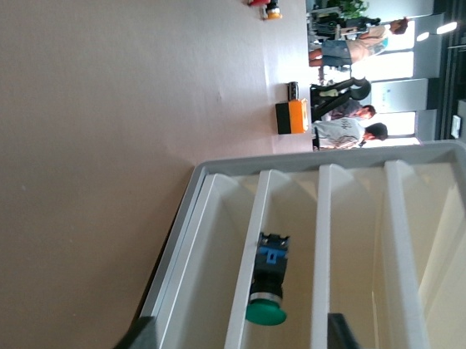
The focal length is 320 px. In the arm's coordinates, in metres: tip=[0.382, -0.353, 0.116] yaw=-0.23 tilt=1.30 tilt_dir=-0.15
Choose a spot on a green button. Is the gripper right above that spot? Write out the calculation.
Green button: pixel (264, 312)
Where the gripper would land: (56, 306)
Gap right in the picture ≈ 0.098 m
Gap up in the picture ≈ -0.028 m
Picture right, in the arm's axes = (cos(yaw), sin(yaw)) = (cos(-0.23), sin(-0.23)) = (0.974, -0.228)
Picture up, in the arm's axes = (-sin(yaw), cos(yaw)) = (0.228, 0.974)
Move = gap right * picture right + gap up * picture up = 0.098 * (0.974, -0.228) + (-0.028) * (0.228, 0.974) = (0.089, -0.050) m
New position = tip + move = (0.382, -0.353) + (0.089, -0.050) = (0.471, -0.403) m
Distance to move = sqrt(0.089^2 + (-0.050)^2) = 0.102 m
Lined up (within 0.02 m)? 0.102 >= 0.02, so no
